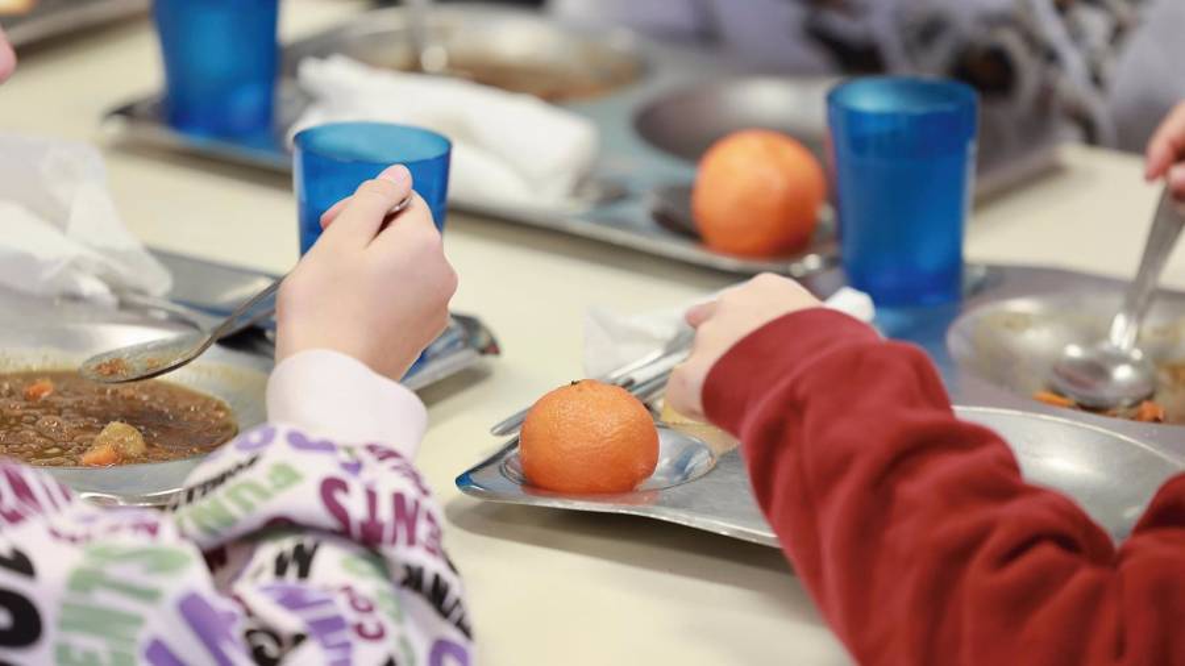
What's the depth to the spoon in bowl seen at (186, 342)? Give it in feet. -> About 4.0 ft from the camera.
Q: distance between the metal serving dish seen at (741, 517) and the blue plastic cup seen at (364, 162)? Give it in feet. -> About 0.8 ft apart.
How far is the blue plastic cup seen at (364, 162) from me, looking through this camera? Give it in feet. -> It's 4.0 ft away.
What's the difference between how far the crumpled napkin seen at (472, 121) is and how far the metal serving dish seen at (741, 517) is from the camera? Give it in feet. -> 1.4 ft behind.
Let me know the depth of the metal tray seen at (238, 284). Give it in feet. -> Roughly 4.4 ft.
